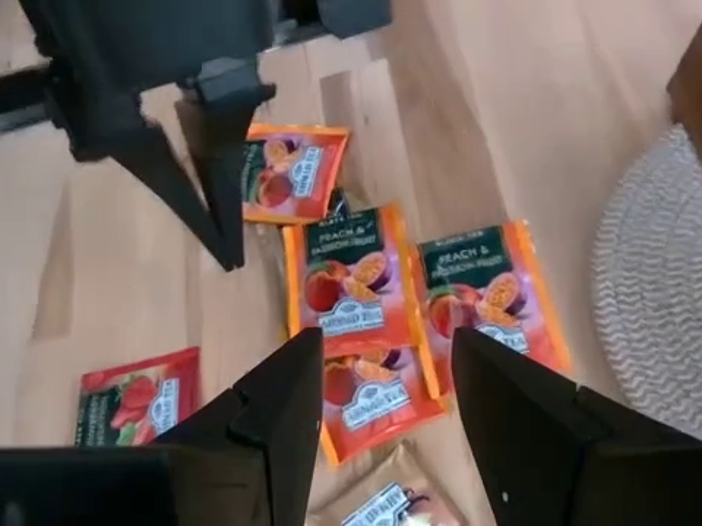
Q: Check whether the distance from the camera to the spot at pixel (562, 462) is below 4 centimetres.
A: No
Q: Check whether the distance from the camera to the spot at pixel (404, 168) is below 70 centimetres.
A: Yes
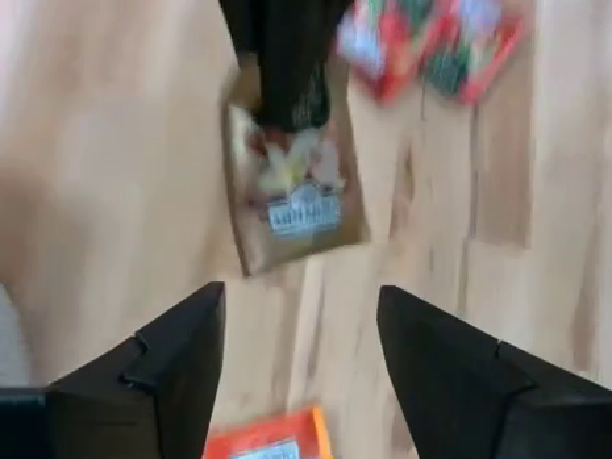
Q: Check whether the distance from the camera to the spot at pixel (174, 87) is below 41 centimetres.
A: Yes
Q: Check whether the distance from the camera to the spot at pixel (242, 433) is below 13 centimetres.
A: No
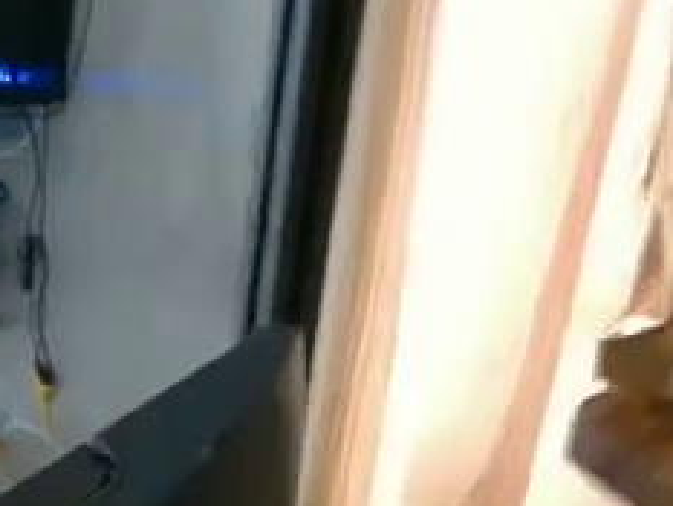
Q: Check whether the distance from the camera to the spot at pixel (255, 13) is below 120 centimetres.
A: No
Q: Check whether the distance from the camera to the spot at pixel (446, 4) is below 10 centimetres.
A: No
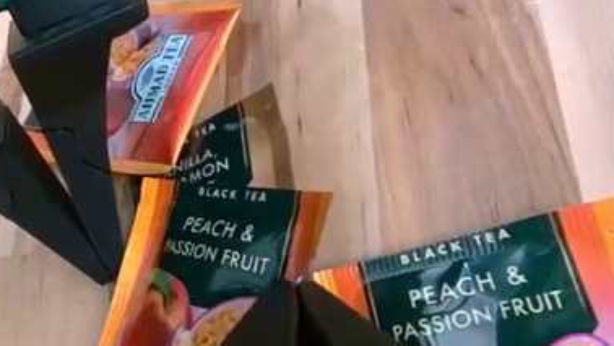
Q: Check whether the distance from the camera to the spot at pixel (580, 257) is below 6.7 centimetres.
A: No
Q: Check whether the distance from the camera to the spot at pixel (570, 229) is below 23 centimetres.
A: Yes
